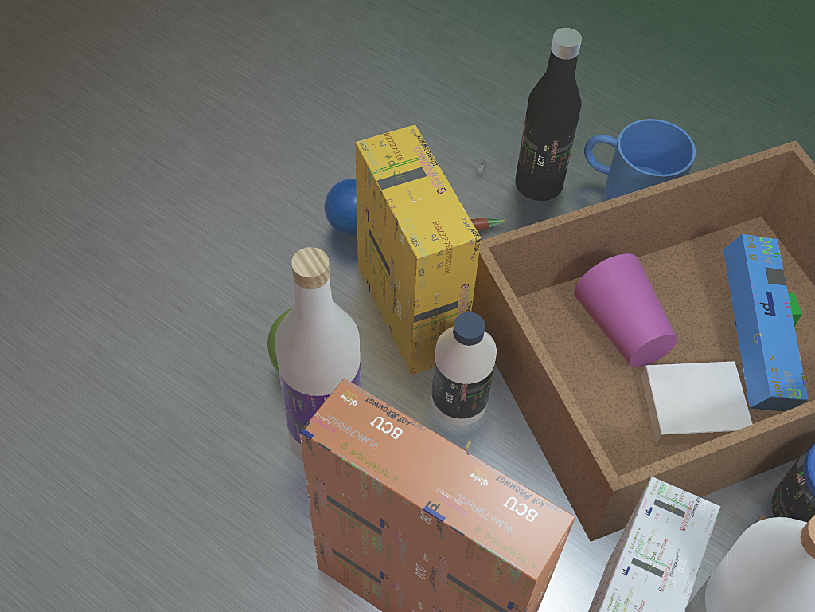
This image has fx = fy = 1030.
camera distance difference the spot at column 238, row 121 vs the box near column 412, row 242 = 1.2 feet.
the spot at column 729, row 350 or the bottle near column 313, row 344 in front = The bottle near column 313, row 344.
the spot at column 669, row 162 observed depth = 4.2 feet.
foreground pick, the spot at column 797, row 10 vs the spot at column 474, row 217 = The spot at column 474, row 217.
the spot at column 760, row 435 depth estimate = 3.2 feet.
depth to the spot at column 402, row 67 = 4.6 feet.
the bottle near column 313, row 344 / the box near column 412, row 242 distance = 0.5 feet.
